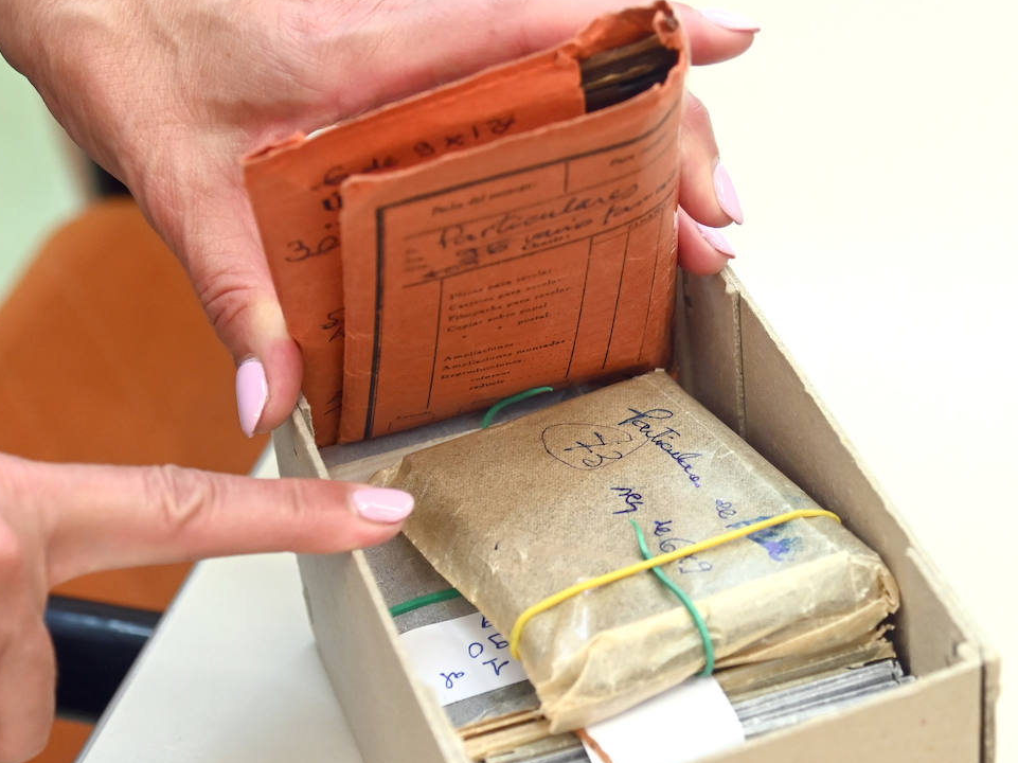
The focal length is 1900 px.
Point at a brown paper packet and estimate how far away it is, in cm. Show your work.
Position in the image: (583, 529)
Opposite edges: (374, 481), (893, 603)
Size in the image = sqrt((893 - 374)^2 + (603 - 481)^2) = 533 px
Actual size ≈ 11.7 cm
Depth = focal length * actual size / size in the image = 1900 * 11.7 / 533 = 41.7 cm
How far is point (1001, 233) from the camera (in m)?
0.55
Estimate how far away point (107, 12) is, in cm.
52.9
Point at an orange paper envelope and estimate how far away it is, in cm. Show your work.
Position in the image: (477, 240)
Opposite edges: (293, 335), (678, 125)
Size in the image = sqrt((678 - 293)^2 + (335 - 125)^2) = 439 px
Actual size ≈ 9.5 cm
Depth = focal length * actual size / size in the image = 1900 * 9.5 / 439 = 41.1 cm
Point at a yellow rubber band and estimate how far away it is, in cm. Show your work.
Position in the image: (657, 563)
Opposite edges: (515, 623), (829, 510)
Size in the image = sqrt((829 - 515)^2 + (623 - 510)^2) = 334 px
Actual size ≈ 7.1 cm
Depth = focal length * actual size / size in the image = 1900 * 7.1 / 334 = 40.4 cm
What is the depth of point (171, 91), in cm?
51.6
